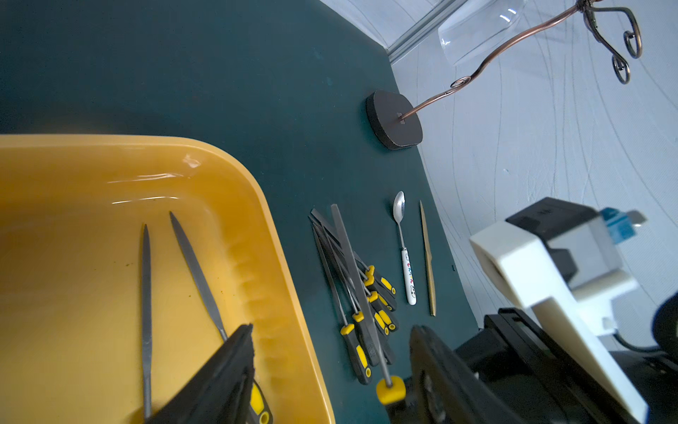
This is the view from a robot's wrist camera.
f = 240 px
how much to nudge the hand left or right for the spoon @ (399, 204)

112 mm to the right

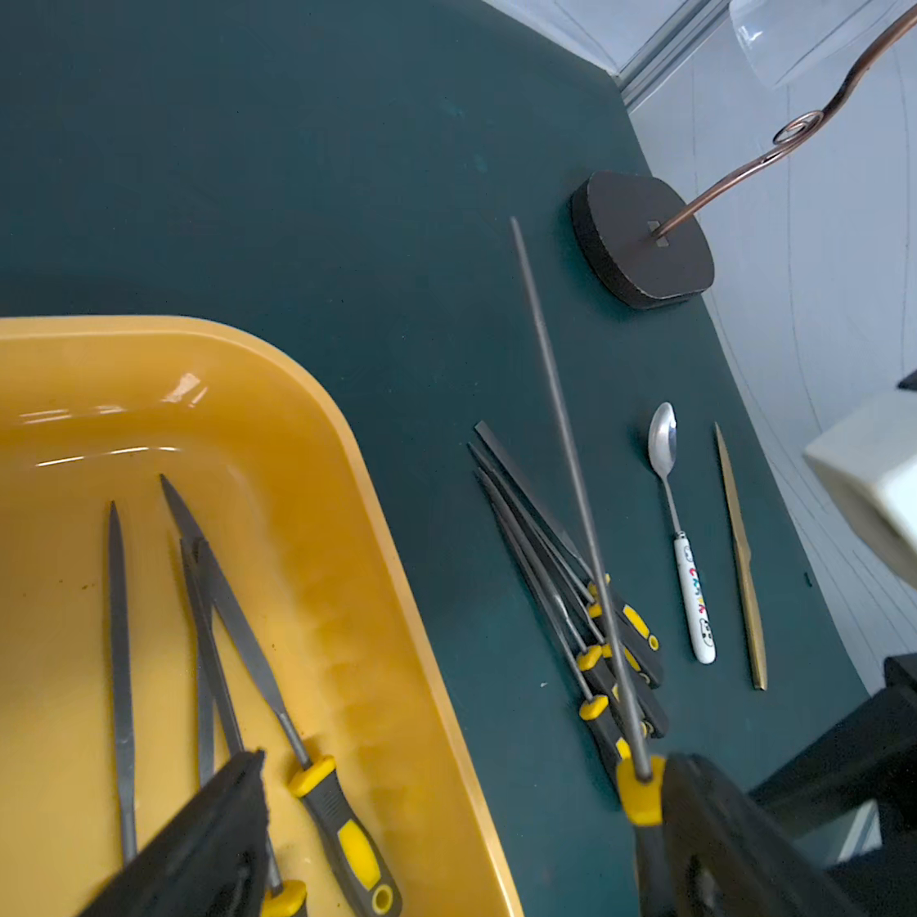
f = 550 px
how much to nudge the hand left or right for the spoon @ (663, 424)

144 mm to the right

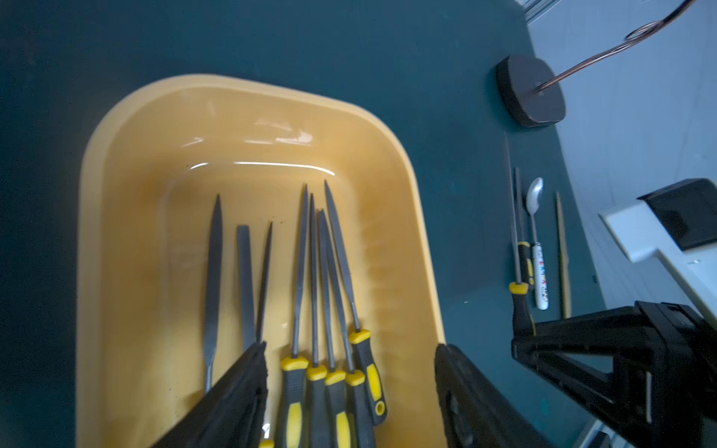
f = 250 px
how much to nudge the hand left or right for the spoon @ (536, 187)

271 mm to the right

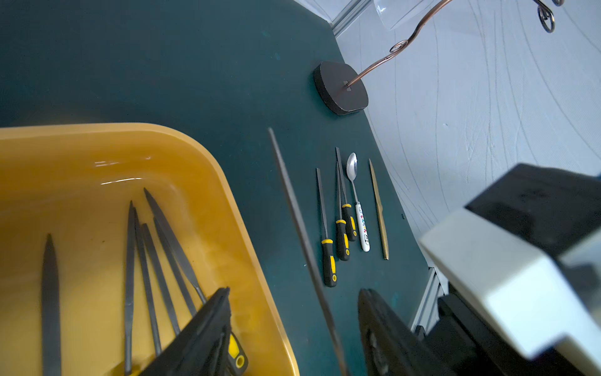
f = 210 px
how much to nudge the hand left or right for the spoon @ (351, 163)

107 mm to the right

